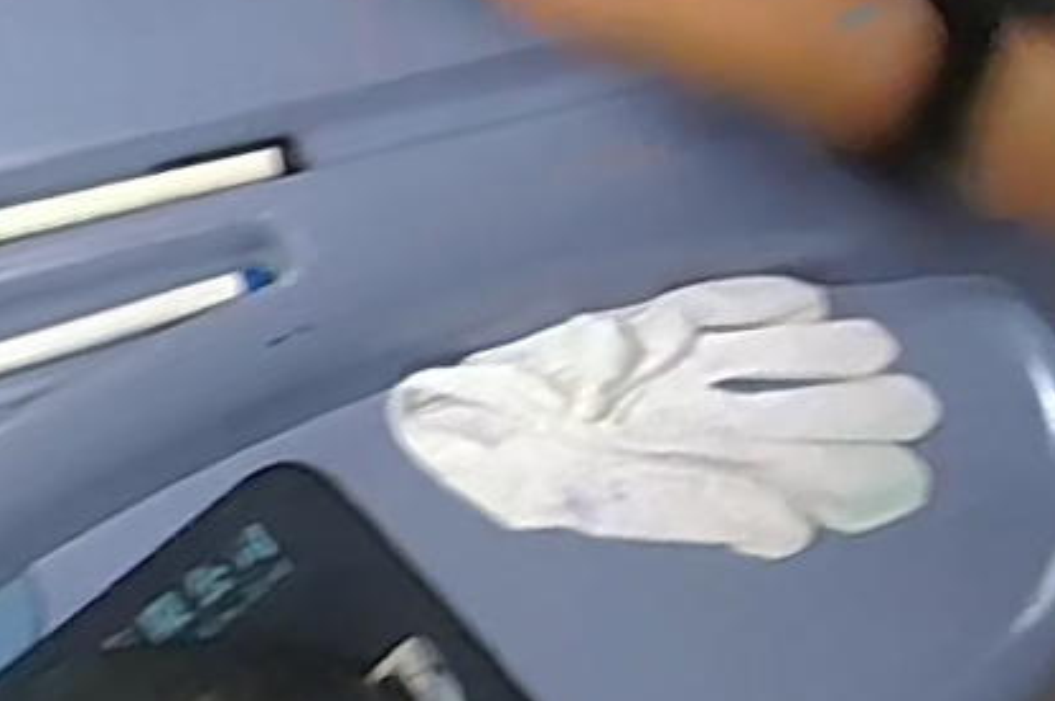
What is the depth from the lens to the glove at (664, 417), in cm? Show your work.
Edges: (387, 417), (941, 417)
Real size parallel to the image plane ~ 16.9 cm
Size in the image = 941 - 387 = 554 px
Focal length ~ 1460 px
Distance from the camera = focal length * real size / size in the image = 1460 * 16.9 / 554 = 44.5 cm
